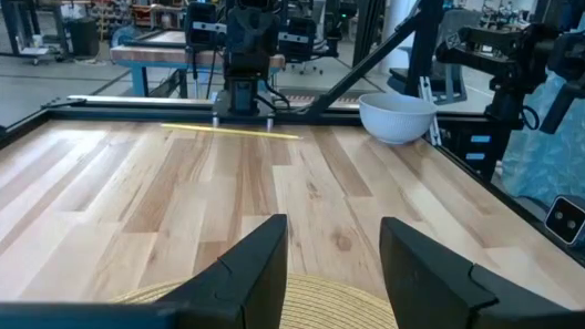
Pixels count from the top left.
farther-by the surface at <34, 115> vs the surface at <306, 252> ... 309 millimetres
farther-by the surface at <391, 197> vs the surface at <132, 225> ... 82 millimetres
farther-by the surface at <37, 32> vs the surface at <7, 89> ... 847 millimetres
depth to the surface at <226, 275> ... 68 millimetres
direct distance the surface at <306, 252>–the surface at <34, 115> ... 615 millimetres
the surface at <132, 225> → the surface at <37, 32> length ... 4751 millimetres
